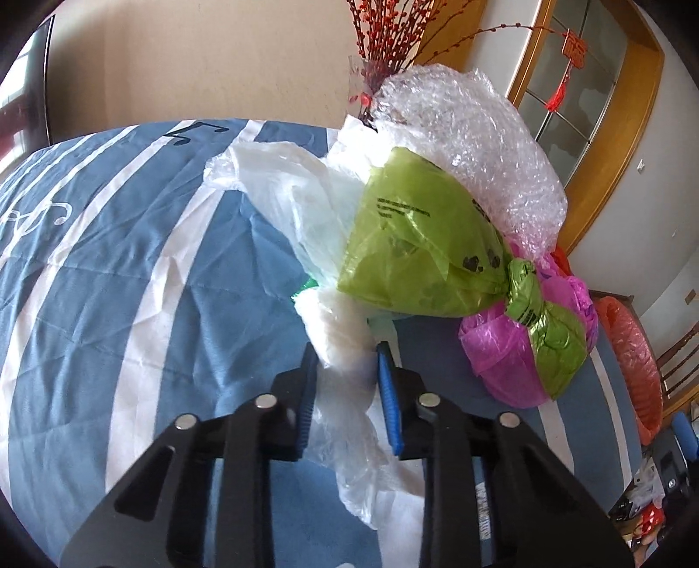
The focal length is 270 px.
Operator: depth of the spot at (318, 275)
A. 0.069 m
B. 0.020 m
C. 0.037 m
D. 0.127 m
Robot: D. 0.127 m
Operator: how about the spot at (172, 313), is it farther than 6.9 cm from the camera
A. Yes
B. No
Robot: A. Yes
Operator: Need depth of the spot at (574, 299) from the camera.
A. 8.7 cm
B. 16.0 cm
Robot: B. 16.0 cm
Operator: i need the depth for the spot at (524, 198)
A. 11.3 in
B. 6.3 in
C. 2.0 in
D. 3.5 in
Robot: B. 6.3 in
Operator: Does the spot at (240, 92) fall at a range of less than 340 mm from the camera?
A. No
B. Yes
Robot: A. No
